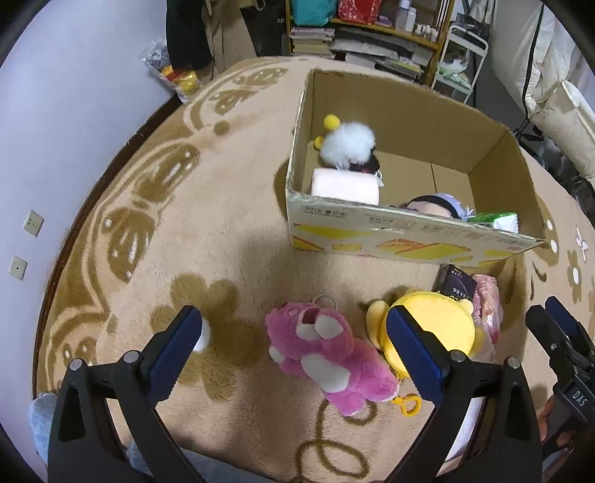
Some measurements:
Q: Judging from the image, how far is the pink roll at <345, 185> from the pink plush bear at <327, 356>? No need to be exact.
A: Roughly 12 centimeters.
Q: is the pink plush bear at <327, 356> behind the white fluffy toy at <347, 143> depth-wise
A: nope
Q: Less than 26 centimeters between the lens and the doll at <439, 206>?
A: yep
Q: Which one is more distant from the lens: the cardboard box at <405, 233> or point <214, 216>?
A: Point <214, 216>, by depth.
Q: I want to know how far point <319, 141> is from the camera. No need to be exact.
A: 25 centimeters.
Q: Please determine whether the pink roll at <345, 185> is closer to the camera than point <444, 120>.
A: yep
